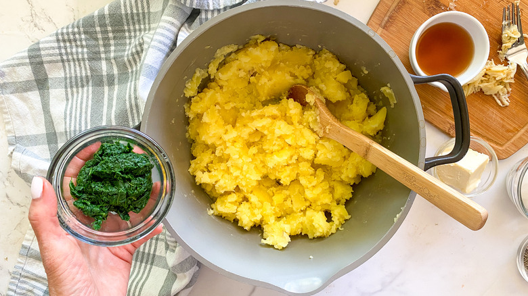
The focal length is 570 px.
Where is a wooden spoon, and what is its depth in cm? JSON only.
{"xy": [395, 165], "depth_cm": 52.5}
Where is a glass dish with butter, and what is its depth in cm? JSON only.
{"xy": [468, 168], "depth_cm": 58.3}
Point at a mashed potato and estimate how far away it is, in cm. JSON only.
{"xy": [276, 139], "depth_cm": 57.5}
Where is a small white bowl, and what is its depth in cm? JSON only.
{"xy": [472, 32], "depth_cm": 59.8}
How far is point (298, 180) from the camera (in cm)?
59.5
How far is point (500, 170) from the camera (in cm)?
62.5
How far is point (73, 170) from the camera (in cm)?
52.0
